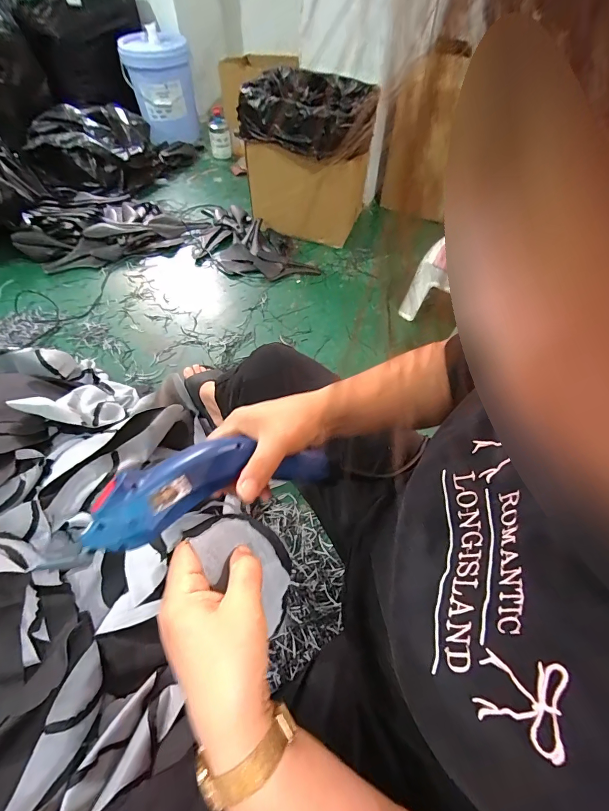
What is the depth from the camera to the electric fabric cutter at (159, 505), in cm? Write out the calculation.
Edge pixels: (41, 557), (324, 452)
True size across the view ~ 25.0 cm
Size in the image = sqrt((324 - 41)**2 + (557 - 452)**2) = 302 px
Focal length ~ 370 px
Distance = focal length * true size / size in the image = 370 * 25.0 / 302 = 30.6 cm
